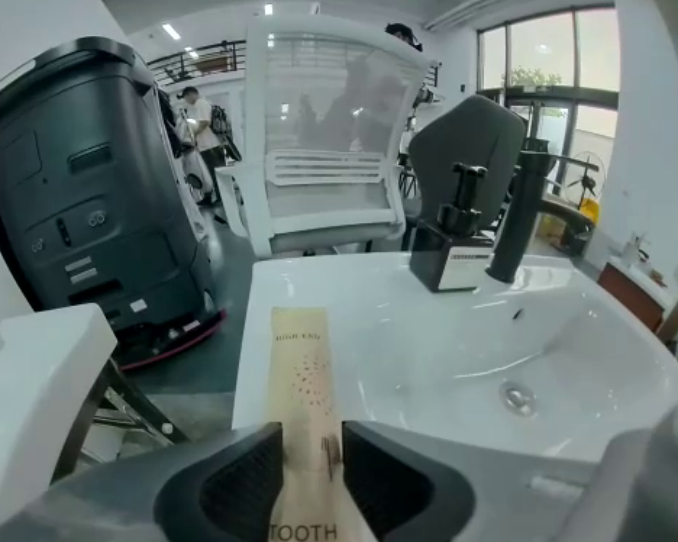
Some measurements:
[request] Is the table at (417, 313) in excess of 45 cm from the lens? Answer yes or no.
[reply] No
